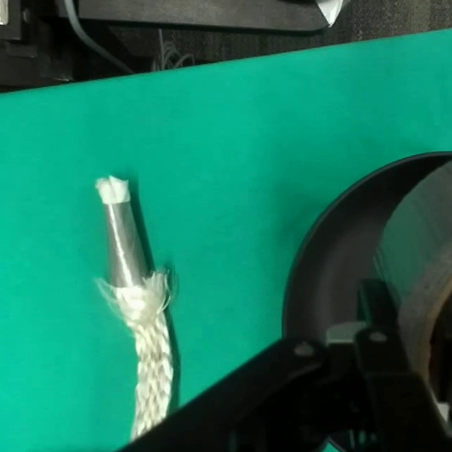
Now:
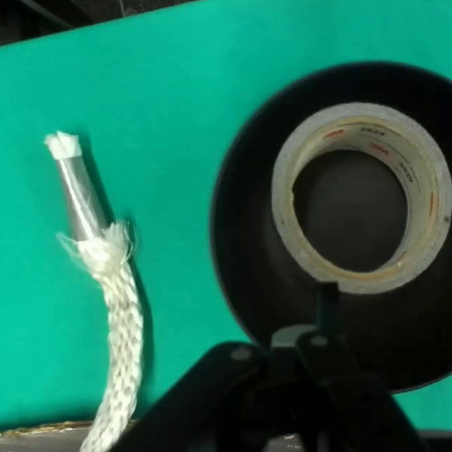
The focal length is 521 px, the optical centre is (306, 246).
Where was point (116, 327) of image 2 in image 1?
[146, 378]
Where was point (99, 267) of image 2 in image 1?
[135, 315]
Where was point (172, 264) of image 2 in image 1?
[207, 317]
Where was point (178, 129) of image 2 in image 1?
[227, 181]
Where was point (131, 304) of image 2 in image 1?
[163, 356]
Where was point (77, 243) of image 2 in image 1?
[115, 290]
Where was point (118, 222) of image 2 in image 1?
[159, 271]
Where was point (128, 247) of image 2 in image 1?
[166, 297]
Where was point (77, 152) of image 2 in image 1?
[126, 198]
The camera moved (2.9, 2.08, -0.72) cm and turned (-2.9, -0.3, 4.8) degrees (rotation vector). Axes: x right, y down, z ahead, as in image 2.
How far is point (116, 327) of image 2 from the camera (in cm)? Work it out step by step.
Same point in image 1: (146, 378)
Lens distortion: small
Corrected for the turn = (146, 378) rotated by (2.9, 0.3, -4.8) degrees = (161, 363)
Shift in x = 161 − 116 = 45 px
Pixels from centre = 161 − 306 = -145 px
Depth = (focal length × move right − pixels from centre × move ahead) ÷ shift = (521 × 2.9 − (-145) × (-0.72)) ÷ 45 = (1510.9 − 104.4) ÷ 45 = 1406.5 ÷ 45 = 31.3 cm
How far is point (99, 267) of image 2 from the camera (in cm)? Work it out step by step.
Same point in image 1: (135, 315)
Lens distortion: small
Corrected for the turn = (135, 315) rotated by (2.9, 0.3, -4.8) degrees = (144, 302)
Shift in x = 144 − 99 = 45 px
Pixels from centre = 144 − 306 = -162 px
Depth = (focal length × move right − pixels from centre × move ahead) ÷ shift = (521 × 2.9 − (-162) × (-0.72)) ÷ 45 = (1510.9 − 116.64) ÷ 45 = 1394.26 ÷ 45 = 31.0 cm
